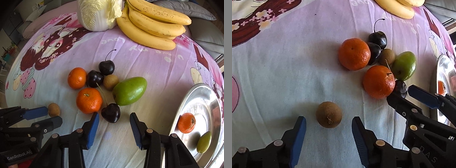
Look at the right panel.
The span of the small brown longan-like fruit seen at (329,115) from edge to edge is 2.6 cm.
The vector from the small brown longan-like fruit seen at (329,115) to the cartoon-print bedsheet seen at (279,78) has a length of 6.4 cm.
